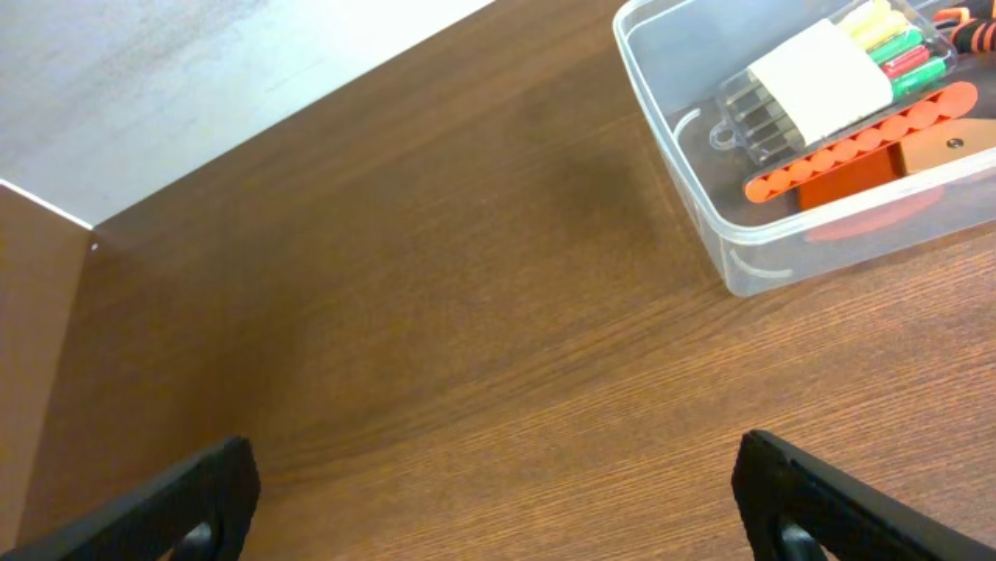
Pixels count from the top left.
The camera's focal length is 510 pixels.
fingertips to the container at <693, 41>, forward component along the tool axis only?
It's 30.1 cm.

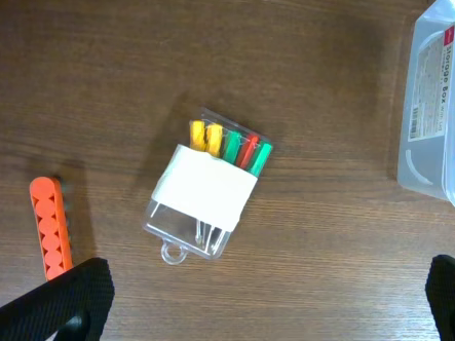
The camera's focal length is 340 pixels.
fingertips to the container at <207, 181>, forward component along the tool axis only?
It's 15.9 cm.

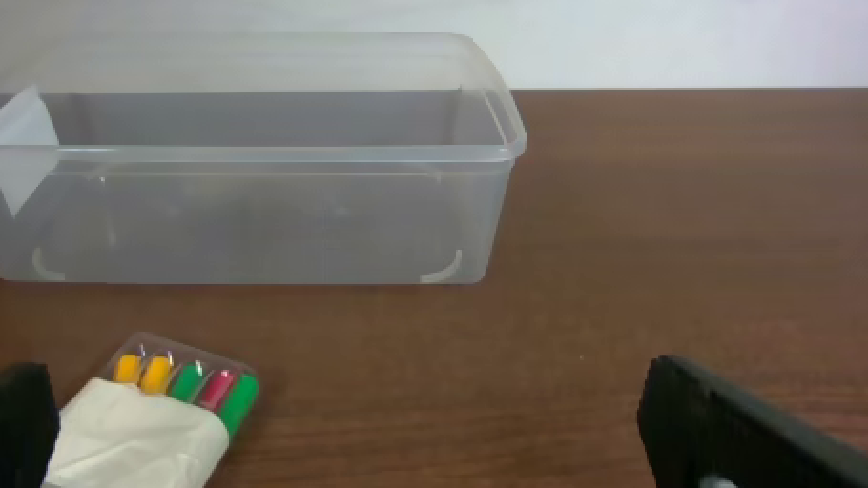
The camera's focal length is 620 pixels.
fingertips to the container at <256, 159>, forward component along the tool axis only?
It's 21.6 cm.

